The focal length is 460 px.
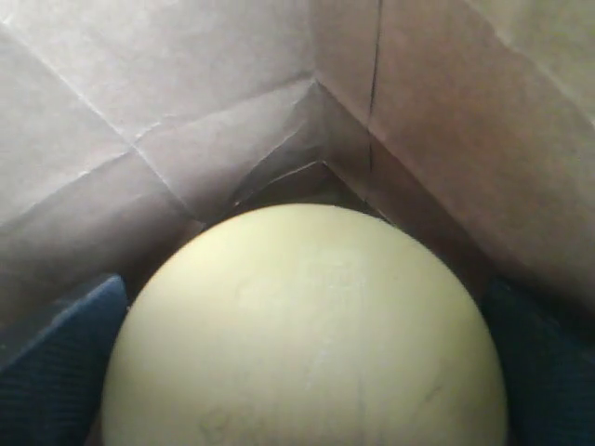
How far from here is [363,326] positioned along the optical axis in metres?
0.08

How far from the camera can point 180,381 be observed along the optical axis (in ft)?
0.25

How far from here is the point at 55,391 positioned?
7.4cm

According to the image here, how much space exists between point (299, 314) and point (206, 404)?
0.079 ft

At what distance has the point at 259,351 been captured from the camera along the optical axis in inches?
3.04

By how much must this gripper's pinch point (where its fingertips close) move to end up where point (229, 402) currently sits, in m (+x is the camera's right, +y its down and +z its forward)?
(-0.010, -0.008, -0.059)

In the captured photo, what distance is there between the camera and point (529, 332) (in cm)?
8.4

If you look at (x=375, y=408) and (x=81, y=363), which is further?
(x=81, y=363)

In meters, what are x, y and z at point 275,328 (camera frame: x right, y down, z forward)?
(-0.003, 0.021, 0.077)

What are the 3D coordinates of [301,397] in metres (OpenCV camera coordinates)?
(0.001, 0.028, 0.068)

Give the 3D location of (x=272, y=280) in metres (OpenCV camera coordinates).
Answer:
(-0.004, 0.014, 0.084)

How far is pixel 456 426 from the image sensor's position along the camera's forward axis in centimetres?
5.4

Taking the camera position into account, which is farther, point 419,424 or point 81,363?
point 81,363

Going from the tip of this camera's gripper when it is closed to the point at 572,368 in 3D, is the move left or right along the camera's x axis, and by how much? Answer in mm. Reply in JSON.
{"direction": "right", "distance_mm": 42}

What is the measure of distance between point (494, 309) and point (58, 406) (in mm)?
83

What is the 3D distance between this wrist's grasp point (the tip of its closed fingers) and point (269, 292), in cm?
4.3

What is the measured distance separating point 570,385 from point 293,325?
45mm

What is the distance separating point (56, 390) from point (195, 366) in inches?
0.88

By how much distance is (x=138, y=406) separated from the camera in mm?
76

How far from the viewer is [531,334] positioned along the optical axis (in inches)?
3.28

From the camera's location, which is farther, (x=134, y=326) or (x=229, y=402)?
(x=134, y=326)

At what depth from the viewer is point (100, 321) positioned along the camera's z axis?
0.289 ft

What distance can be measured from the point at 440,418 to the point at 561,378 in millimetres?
32
